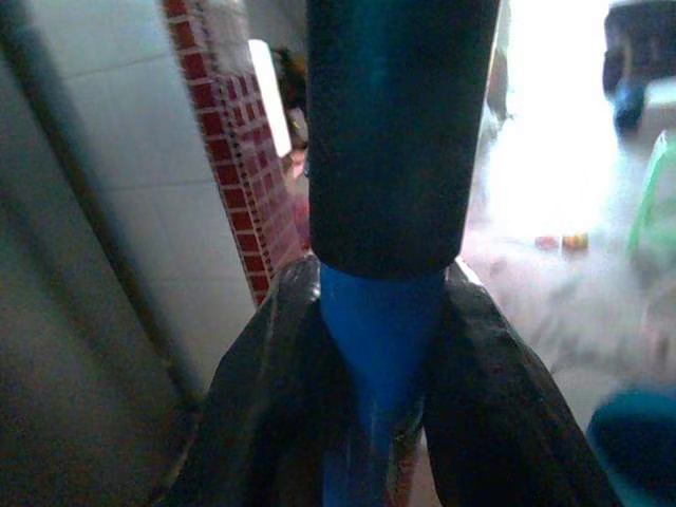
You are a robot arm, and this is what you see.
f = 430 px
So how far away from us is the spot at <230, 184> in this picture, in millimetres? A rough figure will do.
795 millimetres

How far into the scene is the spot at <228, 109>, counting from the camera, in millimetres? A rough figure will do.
725 millimetres

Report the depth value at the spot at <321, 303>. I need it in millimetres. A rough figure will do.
68 millimetres

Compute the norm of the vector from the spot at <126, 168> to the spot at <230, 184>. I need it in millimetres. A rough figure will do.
265 millimetres

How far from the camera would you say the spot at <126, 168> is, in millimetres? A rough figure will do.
891 millimetres

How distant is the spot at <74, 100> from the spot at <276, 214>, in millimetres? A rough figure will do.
452 millimetres

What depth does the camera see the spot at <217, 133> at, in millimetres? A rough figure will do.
756 millimetres

